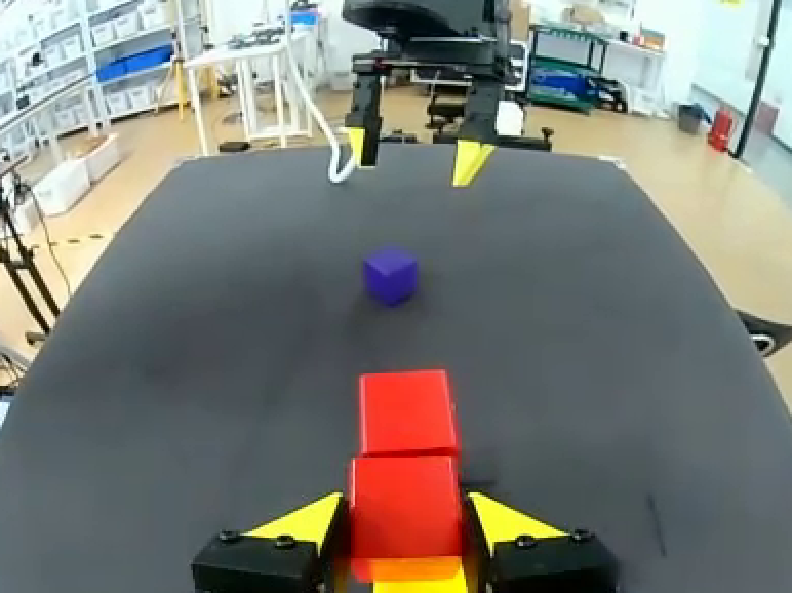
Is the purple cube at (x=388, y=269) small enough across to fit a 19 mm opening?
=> No
